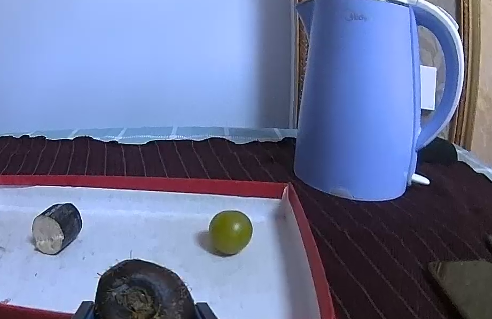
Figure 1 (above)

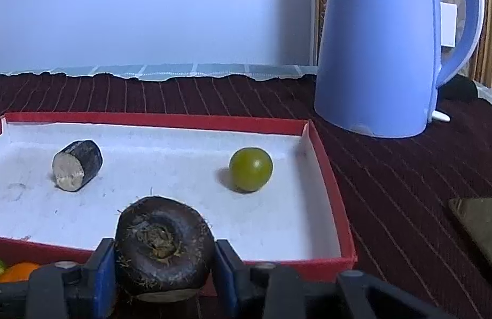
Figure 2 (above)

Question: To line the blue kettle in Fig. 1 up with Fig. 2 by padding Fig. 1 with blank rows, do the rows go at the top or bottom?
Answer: Bottom

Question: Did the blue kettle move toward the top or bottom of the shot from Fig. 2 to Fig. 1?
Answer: Bottom

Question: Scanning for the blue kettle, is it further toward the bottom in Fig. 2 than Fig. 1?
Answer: No

